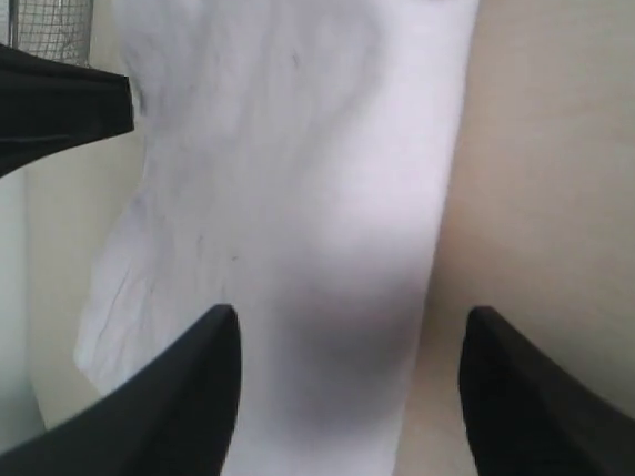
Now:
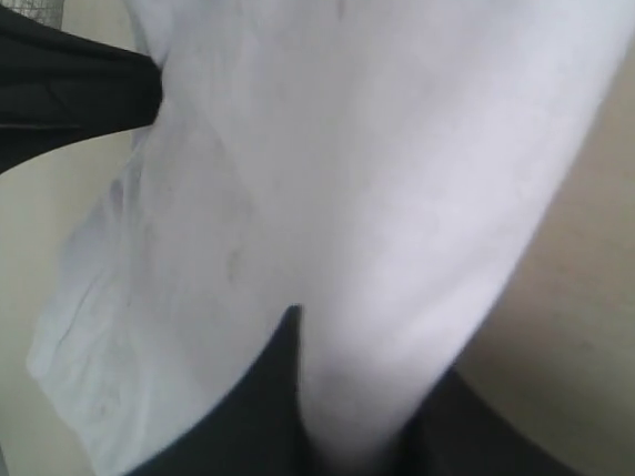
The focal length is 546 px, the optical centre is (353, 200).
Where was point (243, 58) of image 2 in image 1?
[229, 101]
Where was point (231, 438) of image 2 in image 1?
on the gripper
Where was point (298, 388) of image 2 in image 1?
on the gripper
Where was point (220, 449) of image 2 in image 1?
on the gripper
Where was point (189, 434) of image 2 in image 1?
on the gripper
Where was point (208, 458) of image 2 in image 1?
on the gripper
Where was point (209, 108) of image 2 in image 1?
[206, 136]
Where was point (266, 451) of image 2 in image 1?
on the gripper
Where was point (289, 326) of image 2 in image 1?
on the gripper
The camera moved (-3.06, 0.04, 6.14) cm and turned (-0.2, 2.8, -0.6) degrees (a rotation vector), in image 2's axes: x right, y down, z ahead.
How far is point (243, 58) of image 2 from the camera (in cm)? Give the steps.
Same point in image 1: (229, 101)
Lens distortion: small
With the camera's turn undone = (229, 101) rotated by (0.2, -2.8, 0.6) degrees = (202, 96)
Parallax in x = 202 - 243 = -41 px
Pixels from centre = 202 - 353 = -151 px
Depth = (focal length * move right - pixels from centre * move ahead) / parallax = (546 * (-3.06) - (-151) * 6.14) / (-41) = (-1670.76 - (-927.14)) / (-41) = -743.62 / (-41) = 18.1 cm
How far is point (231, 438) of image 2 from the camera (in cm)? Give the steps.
Same point in image 1: it moves with the camera, so can't triangulate
Estimated depth ≈ 6.9 cm
